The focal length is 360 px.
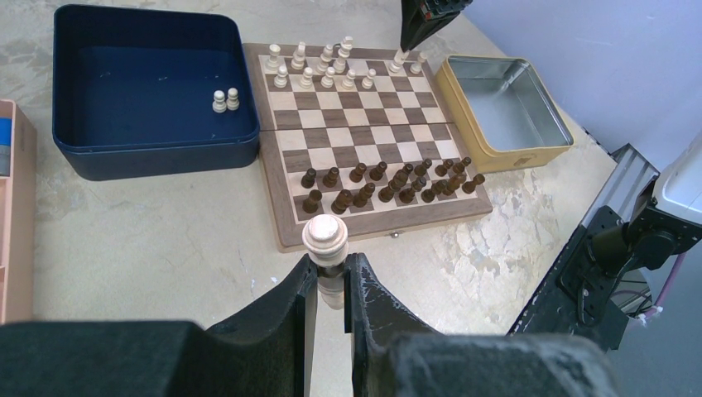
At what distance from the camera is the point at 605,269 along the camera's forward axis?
499 millimetres

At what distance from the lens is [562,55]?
68.0 centimetres

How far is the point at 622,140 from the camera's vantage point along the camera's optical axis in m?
0.691

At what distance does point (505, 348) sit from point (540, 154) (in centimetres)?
57.6

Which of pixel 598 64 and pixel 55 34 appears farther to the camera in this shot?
pixel 598 64

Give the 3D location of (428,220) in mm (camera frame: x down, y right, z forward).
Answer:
(23, 89, 442)

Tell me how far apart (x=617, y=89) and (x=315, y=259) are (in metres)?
0.757

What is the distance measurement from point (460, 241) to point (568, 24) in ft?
1.595

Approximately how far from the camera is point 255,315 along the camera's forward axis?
0.082 metres

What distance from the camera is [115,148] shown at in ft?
1.063

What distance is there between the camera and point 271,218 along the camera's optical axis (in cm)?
39.9

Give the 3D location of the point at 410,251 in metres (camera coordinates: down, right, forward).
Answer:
(0.061, 0.067, 0.440)

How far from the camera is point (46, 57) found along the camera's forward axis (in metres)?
0.400

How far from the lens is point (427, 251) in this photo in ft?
1.471

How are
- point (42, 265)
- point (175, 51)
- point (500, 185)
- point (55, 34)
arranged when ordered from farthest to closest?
point (500, 185) → point (175, 51) → point (55, 34) → point (42, 265)

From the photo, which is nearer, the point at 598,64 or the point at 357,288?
the point at 357,288

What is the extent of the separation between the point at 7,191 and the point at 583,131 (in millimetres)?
830

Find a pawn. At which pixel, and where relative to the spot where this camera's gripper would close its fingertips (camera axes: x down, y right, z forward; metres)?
[324, 236], offset (-0.013, -0.003, -0.028)
